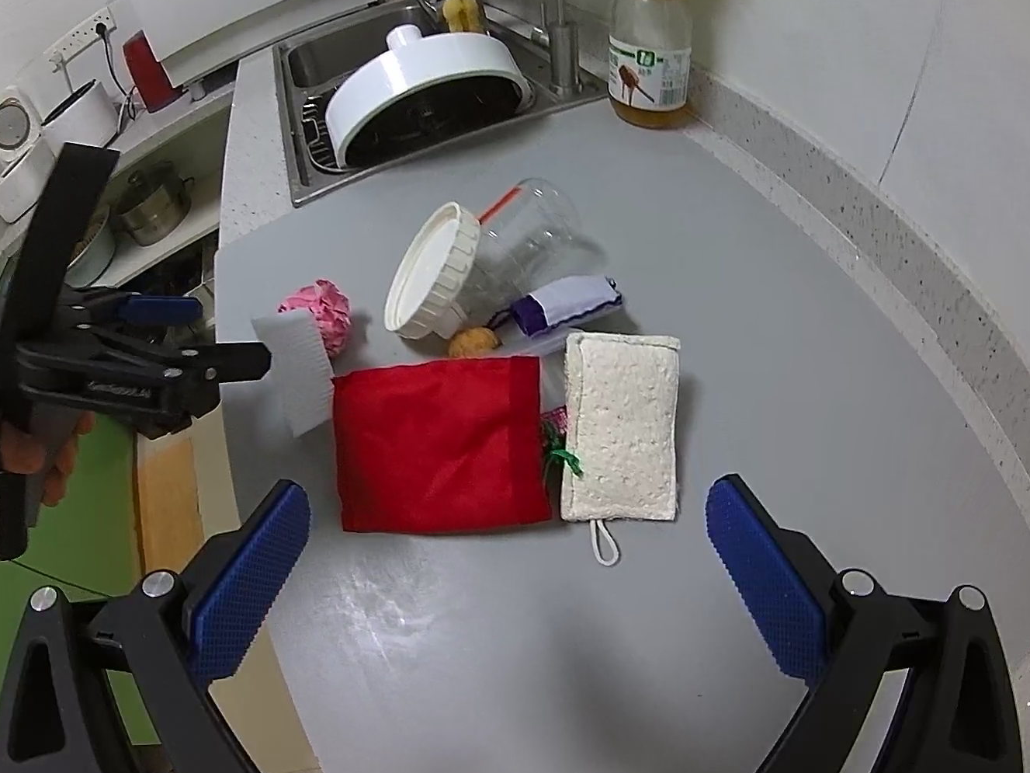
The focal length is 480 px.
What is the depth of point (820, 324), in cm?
30.7
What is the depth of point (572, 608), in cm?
22.8
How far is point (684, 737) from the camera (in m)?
0.177
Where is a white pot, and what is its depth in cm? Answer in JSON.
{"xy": [416, 61], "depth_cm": 37.6}
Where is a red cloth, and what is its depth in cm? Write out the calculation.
Pixel: (437, 443)
Endpoints: (433, 361), (446, 532)
Size in pixels = sqrt((446 - 433)**2 + (532 - 361)**2) = 171 px
Actual size ~ 9.5 cm
Distance from the camera = focal length * actual size / size in pixels = 480 * 9.5 / 171 = 26.7 cm
